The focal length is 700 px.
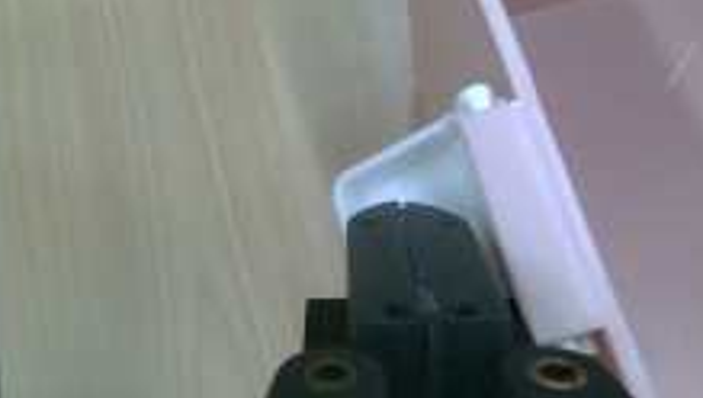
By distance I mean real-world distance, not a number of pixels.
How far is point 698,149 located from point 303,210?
0.12 meters

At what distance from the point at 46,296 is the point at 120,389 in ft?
0.14

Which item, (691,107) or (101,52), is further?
(101,52)

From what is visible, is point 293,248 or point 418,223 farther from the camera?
point 293,248

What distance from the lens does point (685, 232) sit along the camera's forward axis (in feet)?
0.69

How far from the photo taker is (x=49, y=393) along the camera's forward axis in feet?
0.71

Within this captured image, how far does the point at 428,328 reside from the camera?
8.0cm

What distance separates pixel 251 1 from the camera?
259mm

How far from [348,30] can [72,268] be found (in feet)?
0.41

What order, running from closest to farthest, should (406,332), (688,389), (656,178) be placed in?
(406,332)
(688,389)
(656,178)

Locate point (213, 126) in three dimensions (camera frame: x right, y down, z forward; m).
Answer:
(-0.048, -0.025, 0.243)

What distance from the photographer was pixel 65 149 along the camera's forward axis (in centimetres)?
24.8

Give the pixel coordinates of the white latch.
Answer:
(409,165)

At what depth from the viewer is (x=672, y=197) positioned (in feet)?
0.70

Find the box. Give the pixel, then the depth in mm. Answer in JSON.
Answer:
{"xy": [691, 319], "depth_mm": 202}

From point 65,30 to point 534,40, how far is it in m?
0.17

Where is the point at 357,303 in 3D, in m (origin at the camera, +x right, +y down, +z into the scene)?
(0.001, 0.013, 0.084)

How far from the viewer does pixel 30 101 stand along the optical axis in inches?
10.11

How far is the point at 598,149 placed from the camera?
0.731ft
